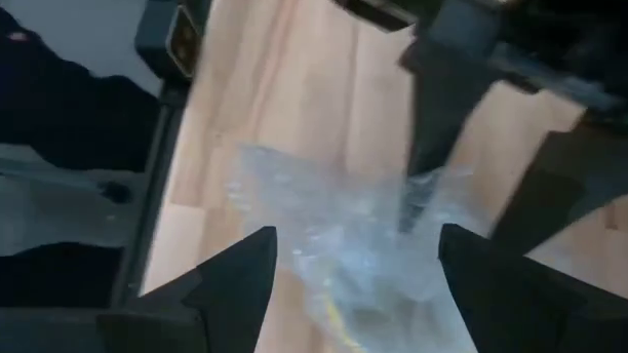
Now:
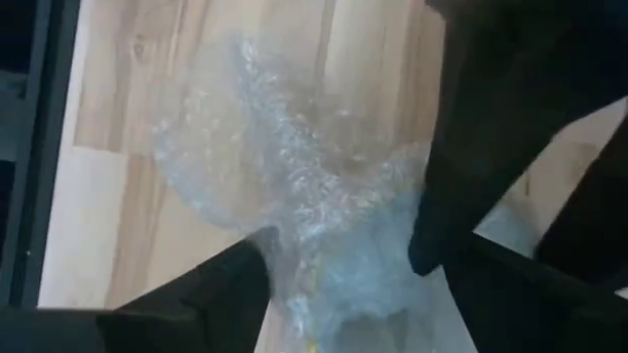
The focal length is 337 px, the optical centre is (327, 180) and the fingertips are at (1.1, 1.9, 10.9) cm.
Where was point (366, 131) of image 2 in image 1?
[382, 191]
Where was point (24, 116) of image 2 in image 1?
[141, 185]
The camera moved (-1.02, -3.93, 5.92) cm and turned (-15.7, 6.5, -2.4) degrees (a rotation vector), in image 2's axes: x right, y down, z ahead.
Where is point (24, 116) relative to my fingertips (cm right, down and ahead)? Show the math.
Match in image 1: (141, 185)
Lens distortion: small
Without the rotation = (141, 185) rotated by (15.7, -6.5, 2.4) degrees = (81, 78)
Disparity in x = 81 - 24 = 57 px
Pixels from centre = 81 - 327 = -246 px
Depth = (focal length · move right - pixels from centre · move ahead) / disparity = (337 · (-1.02) - (-246) · 5.92) / 57 = (-343.74 - (-1456.32)) / 57 = 1112.58 / 57 = 19.5 cm
Right of the camera ≈ -17.8 cm
Down from the camera ≈ -3.8 cm
From the fingertips = (right, down, depth) - fingertips = (-17.8, -3.8, 19.5) - (1.1, 1.9, 10.9) = (-18.9, -5.7, 8.6) cm
Would the fingertips close on that exact spot? no
